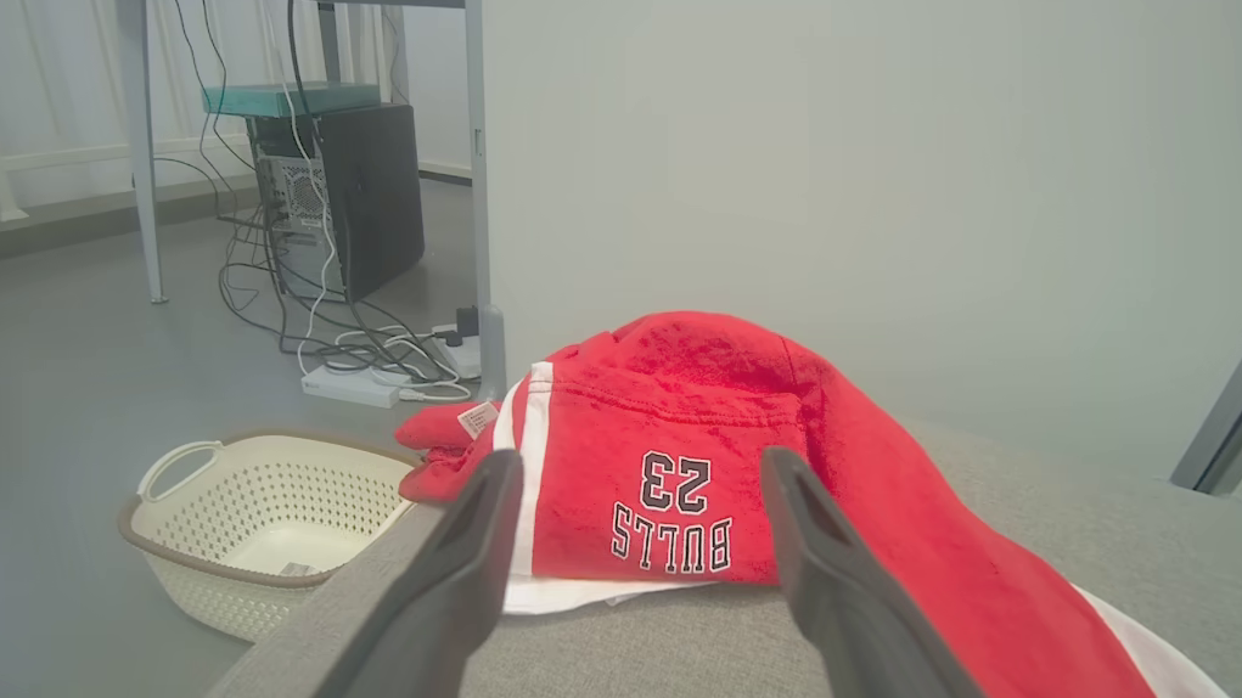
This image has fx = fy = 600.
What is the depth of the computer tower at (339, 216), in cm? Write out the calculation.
Physical size ≈ 42.2 cm
Endpoints: (330, 112), (347, 296)
Size in pixels = √((347 - 330)² + (296 - 112)²) = 185 px
Depth = focal length · physical size / size in pixels = 600 · 42.2 / 185 = 136.9 cm
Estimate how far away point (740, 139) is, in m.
0.72
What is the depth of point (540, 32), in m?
0.75
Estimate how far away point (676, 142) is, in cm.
74.5
